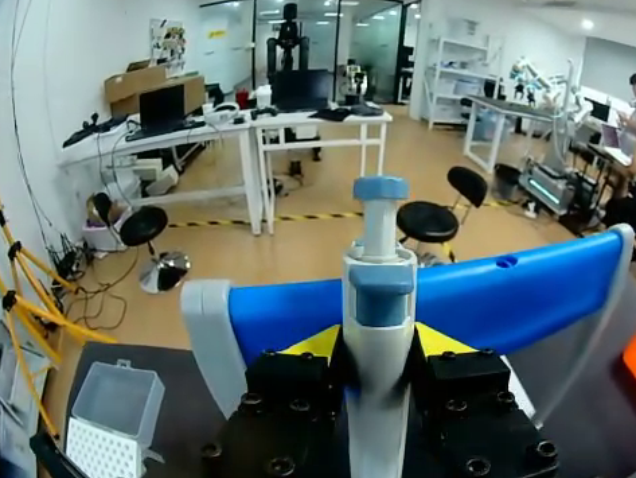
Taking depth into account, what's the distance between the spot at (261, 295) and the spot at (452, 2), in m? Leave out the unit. 5.01
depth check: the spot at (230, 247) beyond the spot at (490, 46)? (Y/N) N
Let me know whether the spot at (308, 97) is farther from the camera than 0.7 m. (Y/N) Y
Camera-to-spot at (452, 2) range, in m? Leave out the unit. 2.90
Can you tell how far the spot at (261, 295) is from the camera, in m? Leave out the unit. 0.12
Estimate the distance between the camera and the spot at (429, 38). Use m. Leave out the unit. 3.34
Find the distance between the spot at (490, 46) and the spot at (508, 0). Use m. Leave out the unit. 1.06
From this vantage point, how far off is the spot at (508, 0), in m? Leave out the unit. 2.68
